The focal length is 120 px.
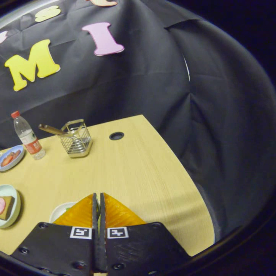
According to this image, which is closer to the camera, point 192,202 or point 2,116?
point 192,202

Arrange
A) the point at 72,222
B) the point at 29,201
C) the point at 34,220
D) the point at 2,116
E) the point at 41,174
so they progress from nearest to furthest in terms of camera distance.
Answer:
the point at 72,222
the point at 34,220
the point at 29,201
the point at 41,174
the point at 2,116

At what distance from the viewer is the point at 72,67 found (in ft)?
1.633

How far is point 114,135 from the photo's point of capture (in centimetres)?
48.2

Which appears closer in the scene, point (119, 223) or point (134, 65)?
point (119, 223)

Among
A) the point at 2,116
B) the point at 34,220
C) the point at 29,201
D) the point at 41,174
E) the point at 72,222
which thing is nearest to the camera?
the point at 72,222

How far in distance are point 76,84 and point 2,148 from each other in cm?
85.3

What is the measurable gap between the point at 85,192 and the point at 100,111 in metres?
0.557

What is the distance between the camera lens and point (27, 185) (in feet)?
0.803

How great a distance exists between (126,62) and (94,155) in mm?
590

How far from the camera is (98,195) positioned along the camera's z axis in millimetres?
240

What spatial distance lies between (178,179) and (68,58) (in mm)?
786

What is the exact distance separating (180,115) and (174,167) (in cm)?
58.1

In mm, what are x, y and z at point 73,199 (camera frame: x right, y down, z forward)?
(-138, 167, 226)

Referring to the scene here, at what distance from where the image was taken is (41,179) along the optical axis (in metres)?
0.278

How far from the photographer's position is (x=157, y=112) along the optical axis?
2.545ft

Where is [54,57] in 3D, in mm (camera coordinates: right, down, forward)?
(-414, -541, 427)

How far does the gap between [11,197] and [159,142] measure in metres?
0.522

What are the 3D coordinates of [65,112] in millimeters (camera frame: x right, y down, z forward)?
(-413, -175, 616)

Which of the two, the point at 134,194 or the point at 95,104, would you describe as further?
the point at 95,104

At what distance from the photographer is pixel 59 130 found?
298 millimetres

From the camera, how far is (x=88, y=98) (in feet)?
2.037

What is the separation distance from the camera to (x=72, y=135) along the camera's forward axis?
32.3 cm
